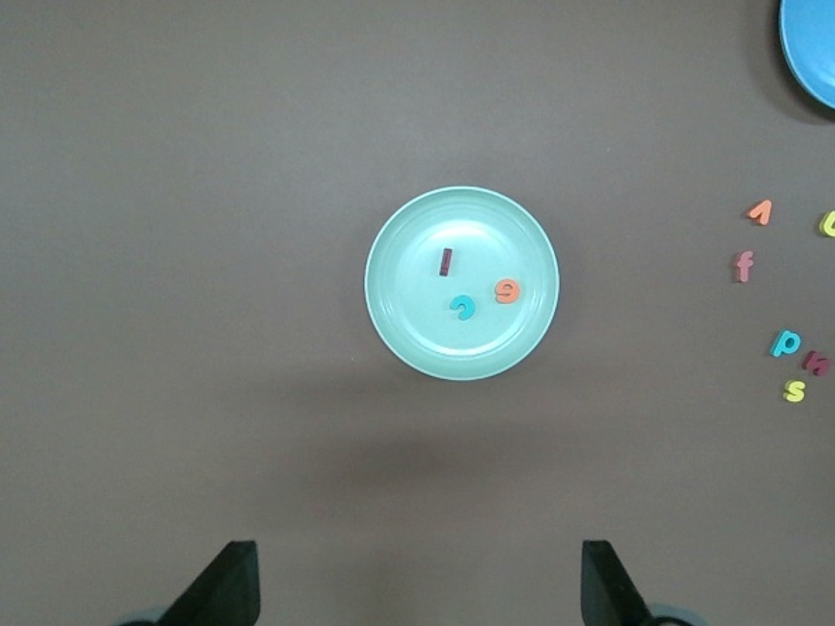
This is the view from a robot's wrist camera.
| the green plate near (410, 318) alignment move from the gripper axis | Left by 39 millimetres, then up by 54 millimetres |
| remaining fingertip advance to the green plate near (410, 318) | 420 millimetres |
